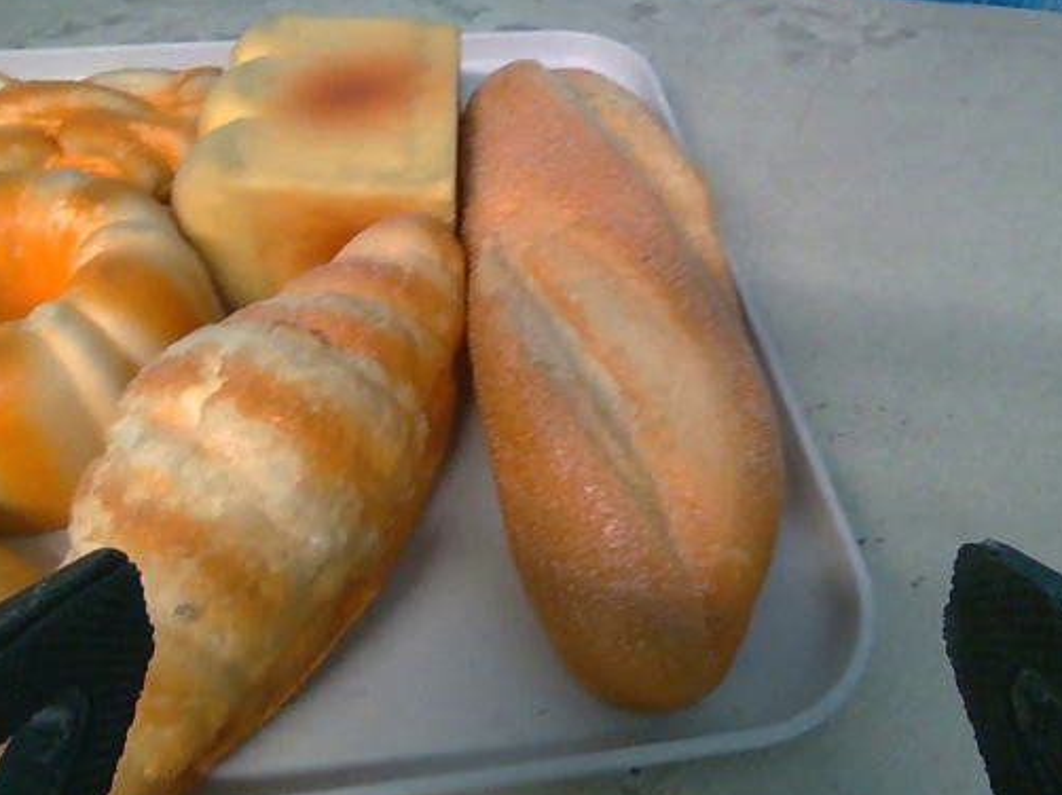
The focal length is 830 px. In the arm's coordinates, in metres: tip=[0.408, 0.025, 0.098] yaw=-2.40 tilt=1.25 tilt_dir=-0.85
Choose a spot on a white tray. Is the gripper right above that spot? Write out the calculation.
White tray: at (445, 694)
Going straight down, the gripper lands at: (521, 785)
Gap right in the picture ~ -0.016 m
Gap up in the picture ~ 0.018 m
Picture right, in the arm's axes = (cos(yaw), sin(yaw)) = (cos(-2.40), sin(-2.40)) = (-0.737, -0.675)
Picture up, in the arm's axes = (-sin(yaw), cos(yaw)) = (0.675, -0.737)
Move = gap right * picture right + gap up * picture up = -0.016 * (-0.737, -0.675) + 0.018 * (0.675, -0.737) = (0.024, -0.002) m
Target = tip + move = (0.408, 0.025) + (0.024, -0.002) = (0.432, 0.023) m
Distance to move = sqrt(0.024**2 + (-0.002)**2) = 0.024 m
Lined up (within 0.02 m)? 0.024 >= 0.02, so no
